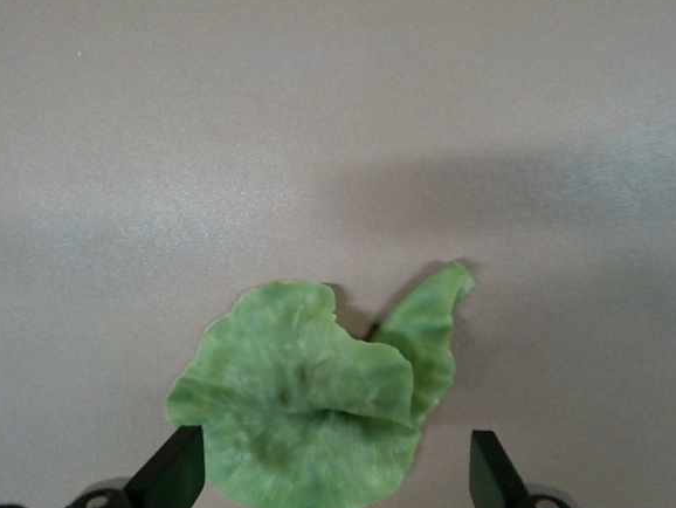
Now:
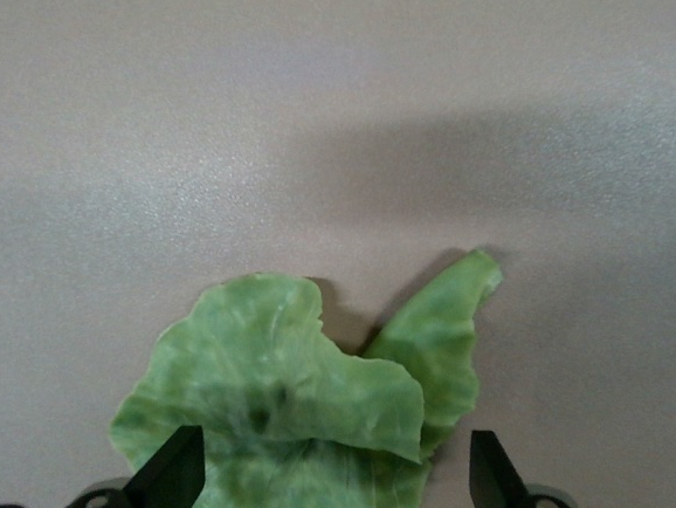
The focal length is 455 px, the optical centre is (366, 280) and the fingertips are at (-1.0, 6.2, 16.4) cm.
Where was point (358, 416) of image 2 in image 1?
[362, 390]
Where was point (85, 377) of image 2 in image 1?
[145, 362]
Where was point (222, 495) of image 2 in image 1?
[253, 458]
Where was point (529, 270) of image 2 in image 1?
[496, 278]
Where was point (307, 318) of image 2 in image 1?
[323, 314]
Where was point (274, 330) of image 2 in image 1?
[296, 324]
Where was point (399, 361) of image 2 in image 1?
[394, 345]
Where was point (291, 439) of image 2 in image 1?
[309, 411]
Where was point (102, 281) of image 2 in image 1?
[162, 285]
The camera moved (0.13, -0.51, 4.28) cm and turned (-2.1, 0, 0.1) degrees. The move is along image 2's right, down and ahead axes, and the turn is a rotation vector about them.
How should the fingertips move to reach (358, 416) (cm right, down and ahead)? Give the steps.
Match in image 1: (362, 390)
Lens distortion: small
Without the rotation = (362, 390) rotated by (2.1, 0, -0.1) degrees = (362, 373)
Disparity in y = 373 - 416 = -43 px
Pixels from centre = 373 - 280 = 93 px
Depth = (focal length * move down - pixels from centre * move ahead) / disparity = (455 * (-0.51) - 93 * 4.28) / (-43) = (-232.05 - 398.04) / (-43) = -630.09 / (-43) = 14.7 cm
Right of the camera = (x - centre x) * depth / focal length = (358 - 366) * 14.7 / 455 = -0.3 cm
Down from the camera = (y - centre y) * depth / focal length = (416 - 280) * 14.7 / 455 = 4.4 cm
From the fingertips = (right, down, depth) - fingertips = (-0.3, 4.4, 14.7) - (-1.0, 6.2, 16.4) = (0.7, -1.8, -1.7) cm
Is that point where the fingertips would close? no
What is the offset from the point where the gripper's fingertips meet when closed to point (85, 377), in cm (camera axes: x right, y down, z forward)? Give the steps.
Match in image 1: (145, 362)
Lens distortion: small
Without the rotation = (145, 362) rotated by (2.1, 0, -0.1) degrees = (146, 345)
Disparity in x = 146 - 85 = 61 px
Pixels from centre = 146 - 366 = -220 px
Depth = (focal length * move right - pixels from centre * move ahead) / disparity = (455 * 0.13 - (-220) * 4.28) / 61 = (59.15 - (-941.6)) / 61 = 1000.75 / 61 = 16.4 cm
Right of the camera = (x - centre x) * depth / focal length = (85 - 366) * 16.4 / 455 = -10.1 cm
Down from the camera = (y - centre y) * depth / focal length = (377 - 280) * 16.4 / 455 = 3.5 cm
From the fingertips = (right, down, depth) - fingertips = (-10.1, 3.5, 16.4) - (-1.0, 6.2, 16.4) = (-9.1, -2.7, 0.0) cm
Is that point where the fingertips would close? no
